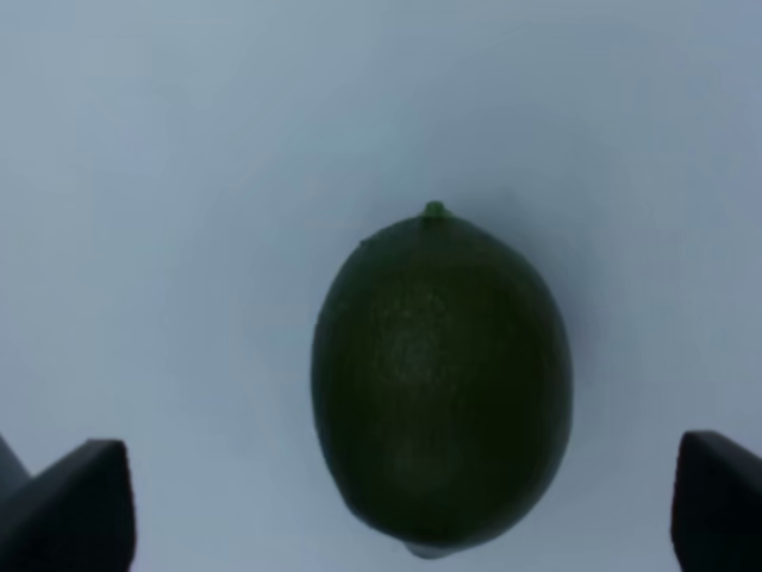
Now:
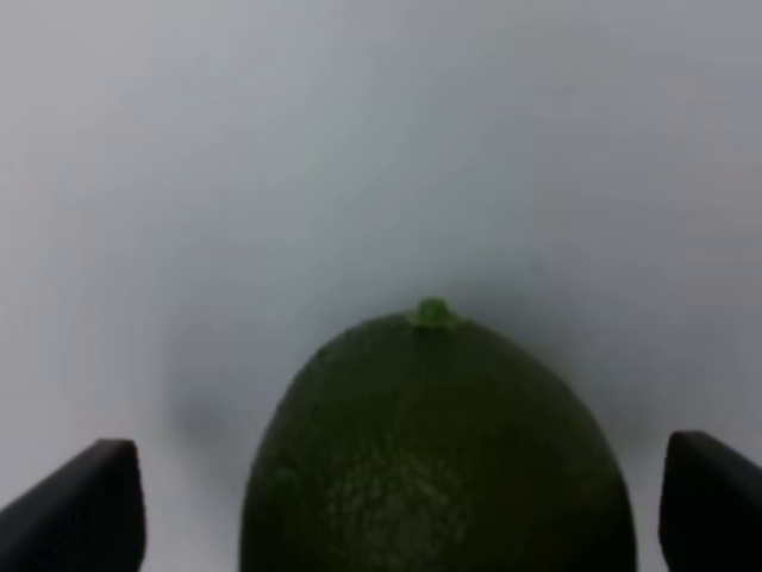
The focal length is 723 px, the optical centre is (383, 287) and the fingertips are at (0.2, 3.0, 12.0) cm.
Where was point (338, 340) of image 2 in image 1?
[374, 233]
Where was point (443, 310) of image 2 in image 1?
[441, 208]
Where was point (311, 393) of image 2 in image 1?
[357, 259]
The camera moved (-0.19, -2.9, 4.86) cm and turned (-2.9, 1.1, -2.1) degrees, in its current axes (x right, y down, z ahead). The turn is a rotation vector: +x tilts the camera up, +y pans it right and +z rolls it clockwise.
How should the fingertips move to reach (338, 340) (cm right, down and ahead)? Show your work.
Same point in image 1: (374, 233)
Lens distortion: small
With the camera's turn undone = (374, 233) rotated by (2.9, -1.1, 2.1) degrees = (363, 195)
Parallax in y = 195 - 340 = -145 px
Pixels from centre = 195 - 287 = -92 px
Depth = (focal length * move down - pixels from centre * move ahead) / parallax = (723 * (-2.9) - (-92) * 4.86) / (-145) = (-2096.7 - (-447.12)) / (-145) = -1649.58 / (-145) = 11.4 cm
Right of the camera = (x - centre x) * depth / focal length = (338 - 383) * 11.4 / 723 = -0.7 cm
Down from the camera = (y - centre y) * depth / focal length = (340 - 287) * 11.4 / 723 = 0.8 cm
From the fingertips = (right, down, depth) - fingertips = (-0.7, 0.8, 11.4) - (0.2, 3.0, 12.0) = (-0.9, -2.2, -0.6) cm
Would the fingertips close on that exact spot? no
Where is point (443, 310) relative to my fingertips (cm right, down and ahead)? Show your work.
Same point in image 1: (441, 208)
Lens distortion: small
With the camera's turn undone = (441, 208) rotated by (2.9, -1.1, 2.1) degrees = (431, 173)
Parallax in y = 173 - 310 = -137 px
Pixels from centre = 173 - 287 = -114 px
Depth = (focal length * move down - pixels from centre * move ahead) / parallax = (723 * (-2.9) - (-114) * 4.86) / (-137) = (-2096.7 - (-554.04)) / (-137) = -1542.66 / (-137) = 11.3 cm
Right of the camera = (x - centre x) * depth / focal length = (443 - 383) * 11.3 / 723 = 0.9 cm
Down from the camera = (y - centre y) * depth / focal length = (310 - 287) * 11.3 / 723 = 0.4 cm
From the fingertips = (right, down, depth) - fingertips = (0.9, 0.4, 11.3) - (0.2, 3.0, 12.0) = (0.7, -2.6, -0.7) cm
Would the fingertips close on that exact spot? no
